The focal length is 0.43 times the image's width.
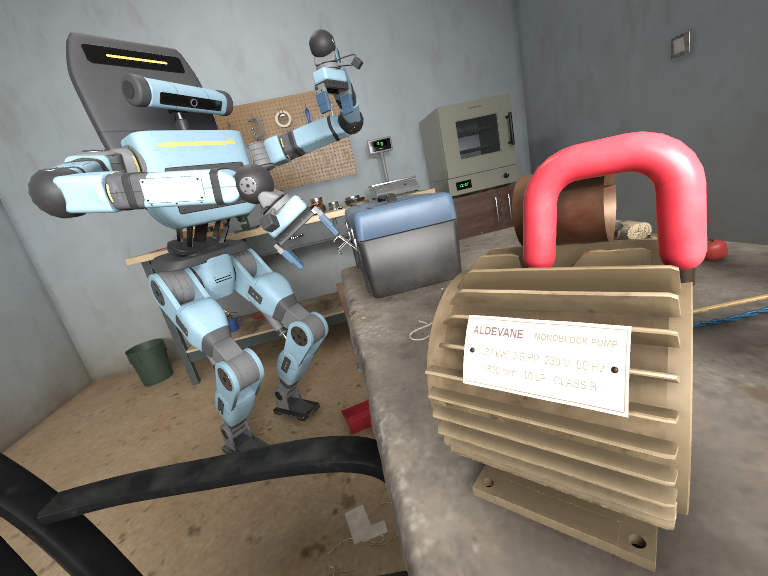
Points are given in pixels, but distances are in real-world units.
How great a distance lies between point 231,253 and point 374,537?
1.150 m

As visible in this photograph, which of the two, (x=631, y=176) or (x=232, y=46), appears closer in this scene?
(x=631, y=176)

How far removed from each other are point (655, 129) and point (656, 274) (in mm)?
2235

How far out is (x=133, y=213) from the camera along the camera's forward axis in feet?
8.384

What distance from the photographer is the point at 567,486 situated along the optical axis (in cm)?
18.1

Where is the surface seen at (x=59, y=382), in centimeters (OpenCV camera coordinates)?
(-232.7, 67.8, 249.9)

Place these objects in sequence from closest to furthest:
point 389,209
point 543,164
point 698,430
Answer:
point 543,164 < point 698,430 < point 389,209

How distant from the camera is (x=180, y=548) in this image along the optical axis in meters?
1.148

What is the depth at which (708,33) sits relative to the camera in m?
1.474

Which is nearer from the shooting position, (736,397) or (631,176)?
(736,397)

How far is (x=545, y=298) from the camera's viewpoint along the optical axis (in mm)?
182

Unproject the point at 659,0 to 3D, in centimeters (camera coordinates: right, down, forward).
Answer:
(128.9, -134.5, 163.0)

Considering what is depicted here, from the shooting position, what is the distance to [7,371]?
216.0 cm

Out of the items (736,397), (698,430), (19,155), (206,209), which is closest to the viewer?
(698,430)

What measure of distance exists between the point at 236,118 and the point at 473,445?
2.850 meters

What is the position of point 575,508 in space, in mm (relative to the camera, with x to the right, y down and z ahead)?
(116, 134, 212)

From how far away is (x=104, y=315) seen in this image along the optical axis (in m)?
2.694

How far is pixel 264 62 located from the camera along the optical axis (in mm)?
2457

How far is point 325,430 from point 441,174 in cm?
180.9

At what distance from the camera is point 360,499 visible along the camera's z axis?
1.179m

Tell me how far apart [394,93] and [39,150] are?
2.498 metres

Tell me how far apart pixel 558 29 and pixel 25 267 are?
3985 millimetres

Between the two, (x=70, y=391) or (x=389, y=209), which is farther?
(x=70, y=391)
